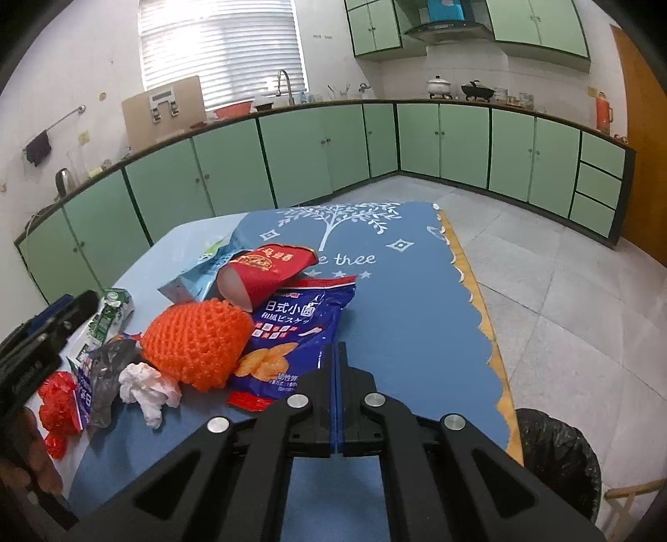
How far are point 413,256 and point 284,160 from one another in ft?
5.342

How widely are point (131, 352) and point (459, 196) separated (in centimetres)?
216.0

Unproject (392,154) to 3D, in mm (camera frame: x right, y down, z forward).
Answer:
(567, -1268, 2249)

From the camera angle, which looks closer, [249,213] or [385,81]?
[249,213]

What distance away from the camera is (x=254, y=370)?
0.163m

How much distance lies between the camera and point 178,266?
345 millimetres

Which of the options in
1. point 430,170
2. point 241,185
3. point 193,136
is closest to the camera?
point 193,136

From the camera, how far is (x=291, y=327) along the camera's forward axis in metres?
0.196

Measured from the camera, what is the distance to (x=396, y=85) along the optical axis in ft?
7.482

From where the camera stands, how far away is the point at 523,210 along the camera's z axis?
152.9cm

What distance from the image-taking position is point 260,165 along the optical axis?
1.528m

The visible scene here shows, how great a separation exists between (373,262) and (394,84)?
10.351ft

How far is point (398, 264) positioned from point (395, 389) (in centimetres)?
14.9

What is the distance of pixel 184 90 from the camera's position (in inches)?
43.39

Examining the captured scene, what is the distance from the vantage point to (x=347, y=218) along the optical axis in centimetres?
38.2

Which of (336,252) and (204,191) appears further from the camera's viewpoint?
(204,191)

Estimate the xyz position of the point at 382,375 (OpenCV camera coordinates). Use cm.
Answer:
(3.3, 6.4, 17.0)

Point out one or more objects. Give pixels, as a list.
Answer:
- black-lined bin (559, 455)
